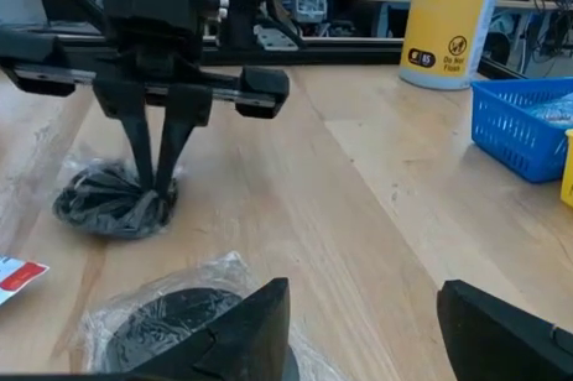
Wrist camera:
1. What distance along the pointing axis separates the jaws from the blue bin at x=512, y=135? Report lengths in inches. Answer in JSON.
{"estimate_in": 10.3}
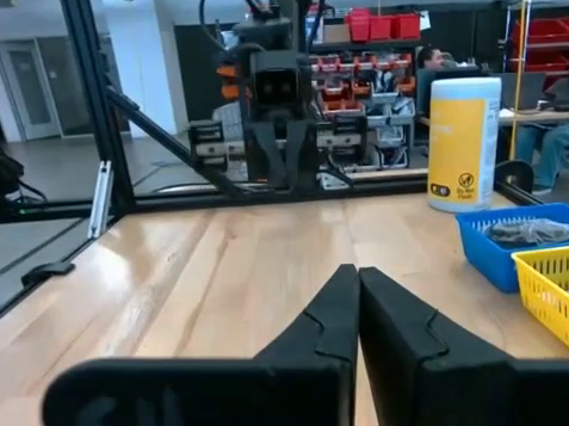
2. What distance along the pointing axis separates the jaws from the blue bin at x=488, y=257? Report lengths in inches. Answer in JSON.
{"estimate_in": 11.5}
